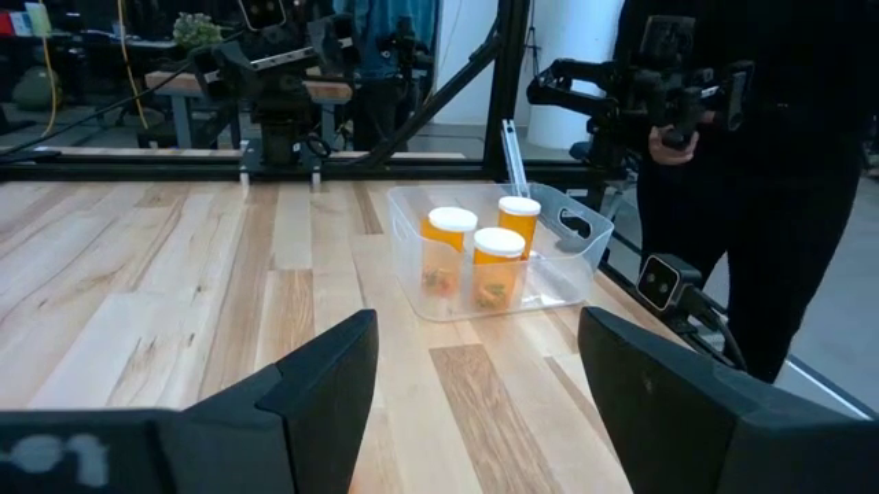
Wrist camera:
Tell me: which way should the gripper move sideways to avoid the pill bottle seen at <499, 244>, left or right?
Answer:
left
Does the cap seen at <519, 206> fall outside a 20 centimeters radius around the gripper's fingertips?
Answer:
yes
